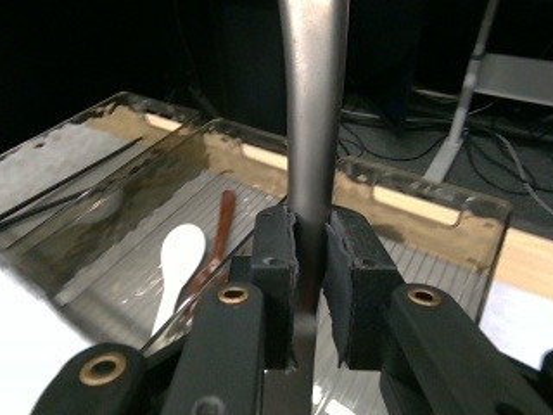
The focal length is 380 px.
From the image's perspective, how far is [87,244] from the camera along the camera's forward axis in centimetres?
37.2

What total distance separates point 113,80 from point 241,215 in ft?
3.070

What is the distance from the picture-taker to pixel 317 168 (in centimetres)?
8.9

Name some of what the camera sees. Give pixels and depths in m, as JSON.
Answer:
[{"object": "slim grey metal utensil", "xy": [313, 113], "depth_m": 0.084}]

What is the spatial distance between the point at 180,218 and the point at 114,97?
22.1 centimetres

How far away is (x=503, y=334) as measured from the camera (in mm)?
308

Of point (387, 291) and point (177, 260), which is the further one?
point (177, 260)

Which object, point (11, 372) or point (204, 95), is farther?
point (204, 95)

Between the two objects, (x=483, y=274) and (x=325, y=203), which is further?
(x=483, y=274)

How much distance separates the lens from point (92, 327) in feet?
1.106

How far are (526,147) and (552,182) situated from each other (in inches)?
8.79

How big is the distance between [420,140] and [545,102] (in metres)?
0.462

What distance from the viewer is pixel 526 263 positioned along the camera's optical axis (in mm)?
369

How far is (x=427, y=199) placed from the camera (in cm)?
35.2

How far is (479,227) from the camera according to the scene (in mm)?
338

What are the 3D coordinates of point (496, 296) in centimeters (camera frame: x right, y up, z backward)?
(19.4, -7.9, -33.4)

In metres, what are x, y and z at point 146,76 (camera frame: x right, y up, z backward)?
(-0.459, 0.458, -1.306)

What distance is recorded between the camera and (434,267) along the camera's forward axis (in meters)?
0.361
